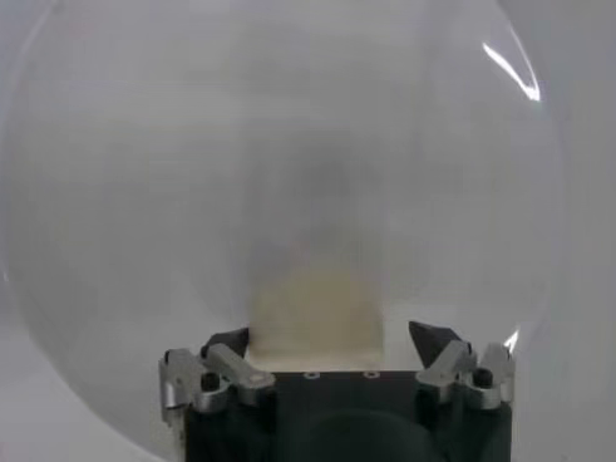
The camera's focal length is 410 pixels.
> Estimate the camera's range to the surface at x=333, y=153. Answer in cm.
23.7 centimeters.
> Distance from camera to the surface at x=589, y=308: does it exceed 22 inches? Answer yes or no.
No.
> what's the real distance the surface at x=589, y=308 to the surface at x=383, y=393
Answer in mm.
228 millimeters.
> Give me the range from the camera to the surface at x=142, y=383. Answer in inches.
8.5 inches.
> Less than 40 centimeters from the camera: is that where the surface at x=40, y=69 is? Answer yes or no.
Yes.
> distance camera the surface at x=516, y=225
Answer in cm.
26.6 centimeters.
